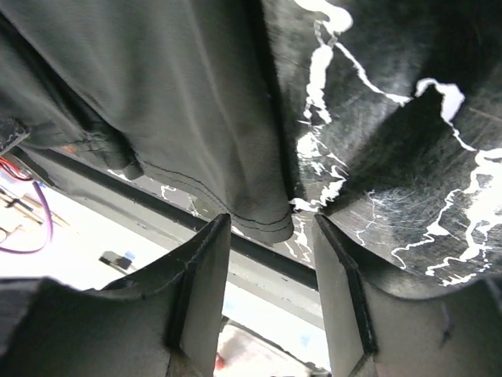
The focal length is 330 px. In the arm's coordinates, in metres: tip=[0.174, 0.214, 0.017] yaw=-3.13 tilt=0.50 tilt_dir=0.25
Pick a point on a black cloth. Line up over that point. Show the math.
Black cloth: pixel (130, 67)
Going straight down, the gripper lands at: (270, 220)
Gap right in the picture ≈ -0.059 m
Gap up in the picture ≈ 0.059 m
Picture right, in the arm's axes = (cos(yaw), sin(yaw)) = (cos(-3.13), sin(-3.13)) = (-1.000, -0.012)
Picture up, in the arm's axes = (-sin(yaw), cos(yaw)) = (0.012, -1.000)
Move = gap right * picture right + gap up * picture up = -0.059 * (-1.000, -0.012) + 0.059 * (0.012, -1.000) = (0.060, -0.058) m
New position = tip + move = (0.174, 0.214) + (0.060, -0.058) = (0.234, 0.156) m
Length of the move = sqrt(0.060^2 + (-0.058)^2) = 0.083 m
Lined up before the move (within 0.02 m)? 0.083 >= 0.02, so no
